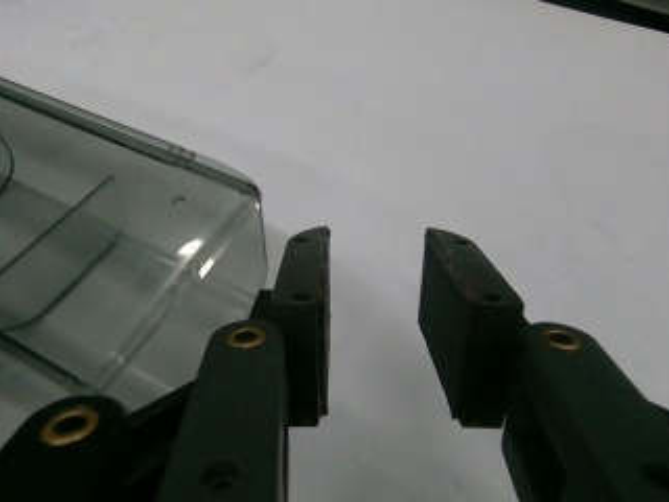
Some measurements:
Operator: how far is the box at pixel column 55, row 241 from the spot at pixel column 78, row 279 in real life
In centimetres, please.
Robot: 2.2 centimetres
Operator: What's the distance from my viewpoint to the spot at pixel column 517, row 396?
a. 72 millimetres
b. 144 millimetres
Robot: a
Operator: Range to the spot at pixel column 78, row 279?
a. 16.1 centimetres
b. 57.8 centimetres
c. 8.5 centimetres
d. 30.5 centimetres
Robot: a
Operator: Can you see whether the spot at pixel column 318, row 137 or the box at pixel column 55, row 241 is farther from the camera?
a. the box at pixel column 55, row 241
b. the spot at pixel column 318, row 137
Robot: b
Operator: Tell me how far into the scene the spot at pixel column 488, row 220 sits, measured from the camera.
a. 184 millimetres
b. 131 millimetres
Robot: a
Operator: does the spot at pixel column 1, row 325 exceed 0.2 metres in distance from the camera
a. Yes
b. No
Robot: b
